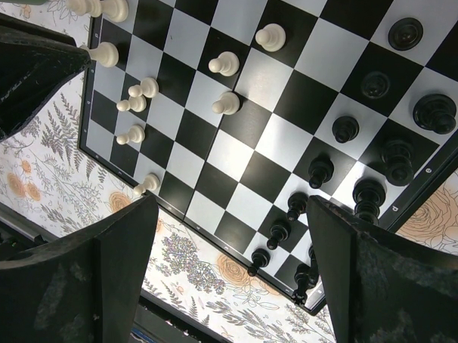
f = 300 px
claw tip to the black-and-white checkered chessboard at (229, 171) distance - 8.7 centimeters.
